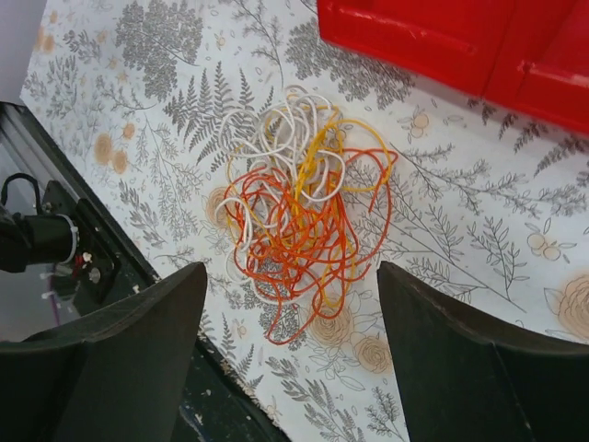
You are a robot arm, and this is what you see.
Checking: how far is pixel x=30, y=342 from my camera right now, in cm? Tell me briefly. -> The estimated depth of pixel x=30, y=342 from the camera is 7 cm.
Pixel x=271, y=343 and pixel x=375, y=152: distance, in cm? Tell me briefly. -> Measured point to point, pixel x=271, y=343 and pixel x=375, y=152 are 18 cm apart.
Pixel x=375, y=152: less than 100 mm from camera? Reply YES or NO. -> NO
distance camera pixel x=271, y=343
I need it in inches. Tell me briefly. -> The distance from the camera to pixel x=271, y=343 is 12 in.
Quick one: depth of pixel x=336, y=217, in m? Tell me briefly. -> Pixel x=336, y=217 appears at a camera distance of 0.28 m.
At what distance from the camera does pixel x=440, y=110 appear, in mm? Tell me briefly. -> The z-distance from the camera to pixel x=440, y=110 is 242 mm.
